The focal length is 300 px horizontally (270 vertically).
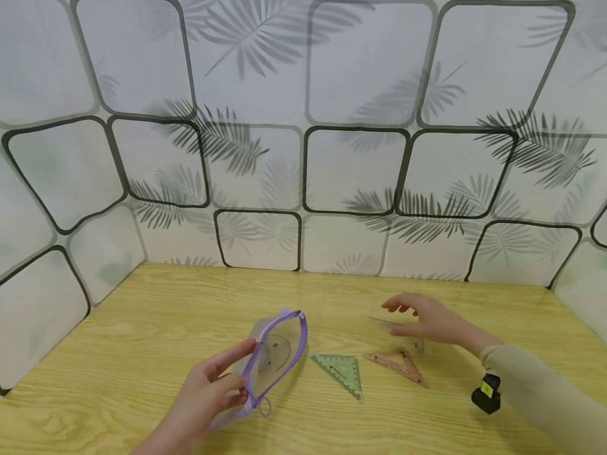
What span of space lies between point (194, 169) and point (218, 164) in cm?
5.2

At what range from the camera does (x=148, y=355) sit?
20.29 inches

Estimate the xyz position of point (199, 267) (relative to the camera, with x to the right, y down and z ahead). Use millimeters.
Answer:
(-261, 110, 761)

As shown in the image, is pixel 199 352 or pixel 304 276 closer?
pixel 199 352

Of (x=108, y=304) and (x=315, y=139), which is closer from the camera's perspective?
(x=315, y=139)

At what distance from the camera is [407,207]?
2.075 feet

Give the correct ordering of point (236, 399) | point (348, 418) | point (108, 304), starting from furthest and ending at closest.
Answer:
point (108, 304), point (348, 418), point (236, 399)

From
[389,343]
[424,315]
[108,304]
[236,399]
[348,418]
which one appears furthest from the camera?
[108,304]

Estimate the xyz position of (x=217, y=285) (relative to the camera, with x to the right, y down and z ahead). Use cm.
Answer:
(-19.7, 14.6, 69.0)

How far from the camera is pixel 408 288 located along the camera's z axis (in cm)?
71.6

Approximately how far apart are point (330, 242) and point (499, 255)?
1.243 feet

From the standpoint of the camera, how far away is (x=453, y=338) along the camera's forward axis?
1.505ft

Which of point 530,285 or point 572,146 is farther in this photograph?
point 530,285

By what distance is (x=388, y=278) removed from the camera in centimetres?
73.9

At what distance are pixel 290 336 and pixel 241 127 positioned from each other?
0.430 m

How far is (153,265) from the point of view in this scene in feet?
2.451

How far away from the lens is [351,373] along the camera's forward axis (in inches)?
19.56

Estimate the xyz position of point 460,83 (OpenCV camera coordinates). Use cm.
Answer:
(25.8, -26.4, 50.1)

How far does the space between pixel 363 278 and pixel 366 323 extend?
0.159m

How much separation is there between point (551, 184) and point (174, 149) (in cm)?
72.6

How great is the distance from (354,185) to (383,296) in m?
0.280

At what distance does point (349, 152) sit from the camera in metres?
0.573

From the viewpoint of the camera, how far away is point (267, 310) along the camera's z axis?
627 millimetres
